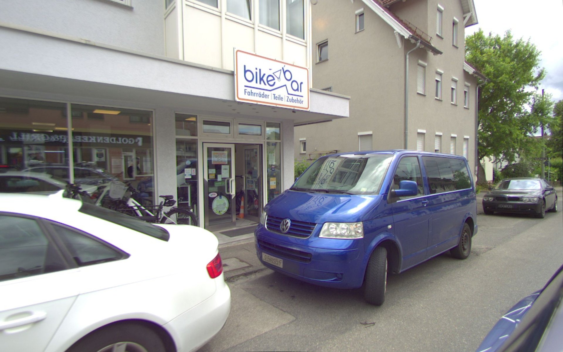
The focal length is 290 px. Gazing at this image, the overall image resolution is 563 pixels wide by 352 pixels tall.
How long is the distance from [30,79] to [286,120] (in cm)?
565

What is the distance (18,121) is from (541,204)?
17.7 m

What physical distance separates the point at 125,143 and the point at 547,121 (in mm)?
34834

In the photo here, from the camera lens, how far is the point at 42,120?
9125mm

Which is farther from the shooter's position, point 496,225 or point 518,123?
point 518,123

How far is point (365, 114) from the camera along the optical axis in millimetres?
13503

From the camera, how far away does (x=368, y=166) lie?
17.3ft

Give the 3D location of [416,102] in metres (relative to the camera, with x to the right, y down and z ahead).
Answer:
(6.04, -2.93, 12.69)

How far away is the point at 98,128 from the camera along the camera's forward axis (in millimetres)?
10130

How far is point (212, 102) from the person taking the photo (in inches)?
240

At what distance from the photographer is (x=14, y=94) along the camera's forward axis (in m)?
4.66

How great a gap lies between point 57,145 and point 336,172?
19.8 metres

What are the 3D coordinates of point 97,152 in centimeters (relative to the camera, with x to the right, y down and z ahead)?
(-627, -69, 1014)

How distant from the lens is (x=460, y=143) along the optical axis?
1615cm

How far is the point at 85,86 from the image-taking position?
458cm

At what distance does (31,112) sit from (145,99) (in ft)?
14.6

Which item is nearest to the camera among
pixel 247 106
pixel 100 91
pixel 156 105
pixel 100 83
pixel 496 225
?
pixel 100 83

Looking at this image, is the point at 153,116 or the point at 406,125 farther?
the point at 406,125

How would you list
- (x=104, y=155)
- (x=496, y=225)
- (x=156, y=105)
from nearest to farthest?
(x=156, y=105), (x=496, y=225), (x=104, y=155)

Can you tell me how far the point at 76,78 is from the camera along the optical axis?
3990 millimetres

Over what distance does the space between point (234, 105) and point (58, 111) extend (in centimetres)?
496

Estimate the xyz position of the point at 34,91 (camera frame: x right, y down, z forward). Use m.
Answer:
(-4.02, -1.28, 4.80)

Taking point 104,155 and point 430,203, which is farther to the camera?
point 104,155
